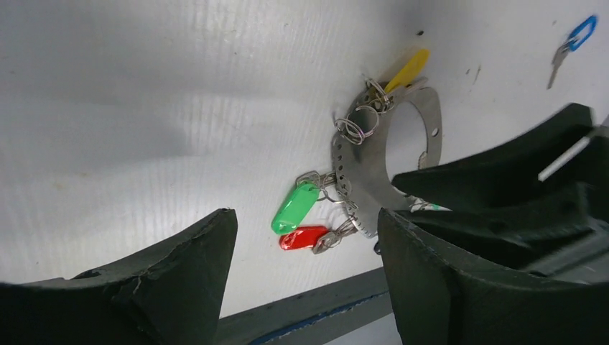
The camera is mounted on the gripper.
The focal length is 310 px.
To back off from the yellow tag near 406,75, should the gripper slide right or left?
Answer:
left
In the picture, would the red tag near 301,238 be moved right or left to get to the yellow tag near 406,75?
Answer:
right
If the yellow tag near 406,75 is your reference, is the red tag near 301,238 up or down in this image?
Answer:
down
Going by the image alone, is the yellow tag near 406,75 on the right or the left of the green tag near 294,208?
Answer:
right
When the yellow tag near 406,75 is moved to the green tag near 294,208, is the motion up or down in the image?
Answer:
down
